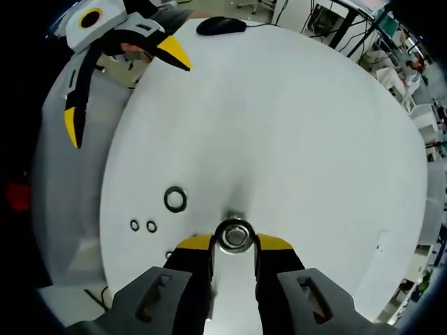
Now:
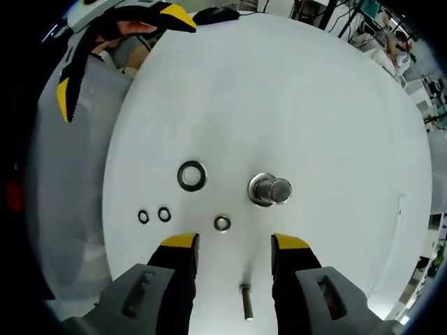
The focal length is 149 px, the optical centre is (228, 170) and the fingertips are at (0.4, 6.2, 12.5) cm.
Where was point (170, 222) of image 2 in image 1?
[156, 233]
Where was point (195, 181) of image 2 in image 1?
[178, 205]
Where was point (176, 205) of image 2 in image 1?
[161, 221]
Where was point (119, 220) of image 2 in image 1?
[114, 224]
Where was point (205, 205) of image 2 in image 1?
[185, 225]
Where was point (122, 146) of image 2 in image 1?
[119, 158]
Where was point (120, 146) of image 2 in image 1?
[118, 157]
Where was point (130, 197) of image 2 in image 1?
[125, 206]
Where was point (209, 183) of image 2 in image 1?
[189, 208]
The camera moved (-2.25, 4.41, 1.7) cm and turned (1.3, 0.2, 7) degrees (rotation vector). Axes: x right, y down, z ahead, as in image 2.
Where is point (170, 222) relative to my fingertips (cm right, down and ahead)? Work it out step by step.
Match in image 1: (156, 233)
Lens distortion: too large to triangulate
Depth by eye ≈ 16.0 cm
Right of the camera ≈ -6.9 cm
Down from the camera ≈ 6.2 cm
From the fingertips = (right, down, depth) − fingertips = (-6.9, 6.2, 16.0) − (0.4, 6.2, 12.5) = (-7.3, 0.0, 3.5) cm
Between the fingers? no
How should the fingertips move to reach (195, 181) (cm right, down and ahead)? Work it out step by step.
Match in image 1: (178, 205)
Lens distortion: small
Without the rotation = (178, 205) rotated by (-1.3, -0.2, -7) degrees = (182, 215)
Parallax in y = 215 − 181 = 34 px
Pixels from centre = 215 − 170 = 45 px
Depth = (focal length × move down − pixels from centre × move ahead) ÷ parallax = (149 × 4.41 − 45 × 1.7) ÷ 34 = (657.09 − 76.5) ÷ 34 = 580.59 ÷ 34 = 17.1 cm
Right of the camera ≈ -3.9 cm
Down from the camera ≈ 1.4 cm
From the fingertips = (right, down, depth) − fingertips = (-3.9, 1.4, 17.1) − (0.4, 6.2, 12.5) = (-4.3, -4.8, 4.6) cm
Between the fingers? no
